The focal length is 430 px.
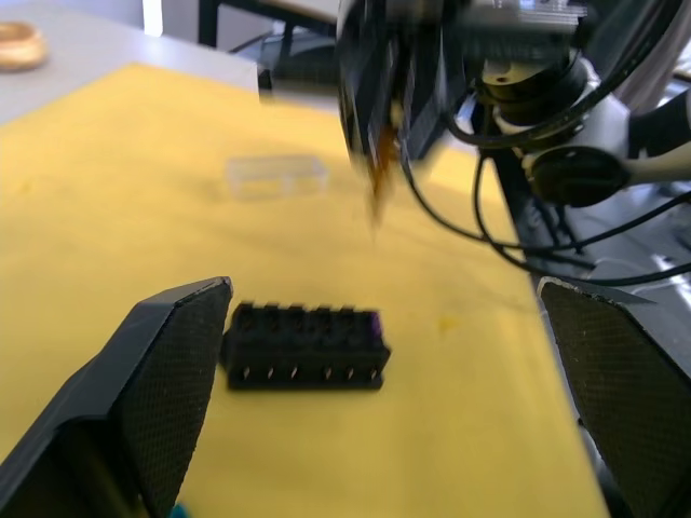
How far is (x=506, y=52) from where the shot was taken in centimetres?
15.9

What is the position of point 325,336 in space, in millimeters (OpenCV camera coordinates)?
(-9, 43, 236)

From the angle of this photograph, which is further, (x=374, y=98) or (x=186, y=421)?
(x=374, y=98)

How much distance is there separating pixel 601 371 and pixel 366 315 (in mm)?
178

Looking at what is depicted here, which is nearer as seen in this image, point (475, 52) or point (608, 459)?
point (608, 459)

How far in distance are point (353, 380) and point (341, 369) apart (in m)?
0.012

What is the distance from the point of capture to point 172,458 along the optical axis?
0.232 feet

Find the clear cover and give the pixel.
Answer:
(275, 174)

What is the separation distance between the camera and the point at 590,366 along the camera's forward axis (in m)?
0.082

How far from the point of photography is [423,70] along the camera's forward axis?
0.129 m

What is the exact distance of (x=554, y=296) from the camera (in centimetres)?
9.7

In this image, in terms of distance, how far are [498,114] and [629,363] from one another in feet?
0.900

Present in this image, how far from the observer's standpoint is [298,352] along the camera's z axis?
225 mm

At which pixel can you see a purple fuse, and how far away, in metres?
(375, 323), 0.249 metres

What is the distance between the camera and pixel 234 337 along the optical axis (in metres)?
0.221

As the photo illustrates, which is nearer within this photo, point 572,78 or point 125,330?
point 125,330

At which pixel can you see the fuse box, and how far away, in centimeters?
(306, 345), 22.8 centimeters

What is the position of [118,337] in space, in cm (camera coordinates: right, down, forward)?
(-3.6, 1.3, 6.8)

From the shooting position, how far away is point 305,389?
243 millimetres
